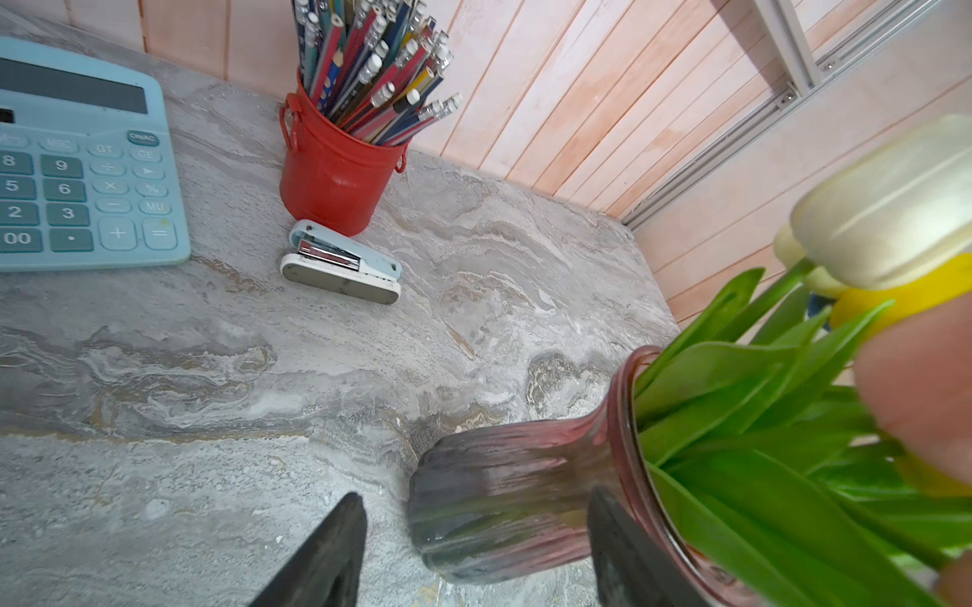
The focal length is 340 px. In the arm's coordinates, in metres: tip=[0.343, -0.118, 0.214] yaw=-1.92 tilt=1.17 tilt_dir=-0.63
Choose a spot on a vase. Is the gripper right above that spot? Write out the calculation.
Vase: at (504, 500)
Where the gripper would land: (321, 543)
Error right in the picture ≈ 0.072 m
Error up in the picture ≈ 0.016 m
Picture right, in the arm's axes = (cos(yaw), sin(yaw)) = (cos(-1.92), sin(-1.92)) = (-0.342, -0.940)
Picture up, in the arm's axes = (-sin(yaw), cos(yaw)) = (0.940, -0.342)
Move = error right * picture right + error up * picture up = 0.072 * (-0.342, -0.940) + 0.016 * (0.940, -0.342) = (-0.010, -0.073) m
New position = tip + move = (0.343, -0.118) + (-0.010, -0.073) = (0.333, -0.191) m
Distance to move = sqrt((-0.010)^2 + (-0.073)^2) = 0.074 m
Lined up (within 0.02 m)? 0.074 >= 0.02, so no
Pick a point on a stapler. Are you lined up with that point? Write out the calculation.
Stapler: at (341, 262)
Where the gripper would land: (321, 543)
Error right in the picture ≈ -0.040 m (measured in the arm's xy plane; from this camera angle, the point appears right of the landing spot)
Error up in the picture ≈ 0.196 m
Picture right, in the arm's axes = (cos(yaw), sin(yaw)) = (cos(-1.92), sin(-1.92)) = (-0.342, -0.940)
Picture up, in the arm's axes = (-sin(yaw), cos(yaw)) = (0.940, -0.342)
Move = error right * picture right + error up * picture up = -0.040 * (-0.342, -0.940) + 0.196 * (0.940, -0.342) = (0.198, -0.029) m
New position = tip + move = (0.343, -0.118) + (0.198, -0.029) = (0.541, -0.147) m
Distance to move = sqrt(0.198^2 + (-0.029)^2) = 0.200 m
Lined up (within 0.02 m)? 0.200 >= 0.02, so no
